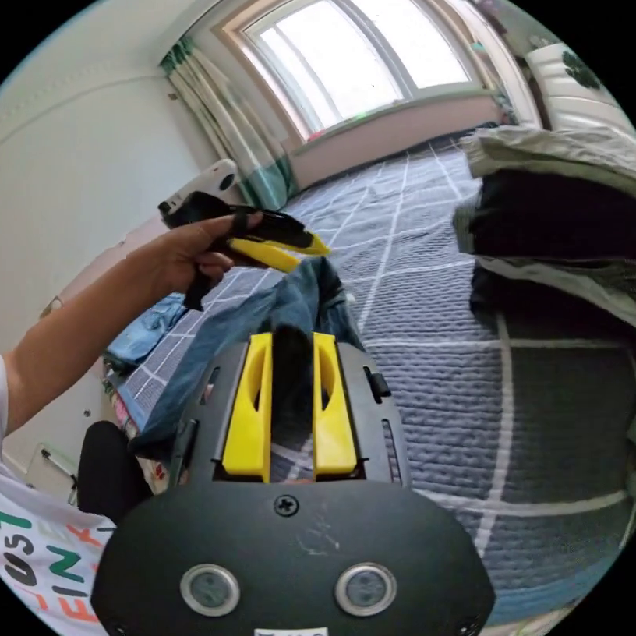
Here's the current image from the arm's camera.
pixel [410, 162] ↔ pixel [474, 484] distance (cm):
182.3
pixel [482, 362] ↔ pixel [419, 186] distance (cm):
87.1
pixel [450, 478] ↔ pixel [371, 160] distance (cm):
235.2
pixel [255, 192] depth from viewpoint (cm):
212.7
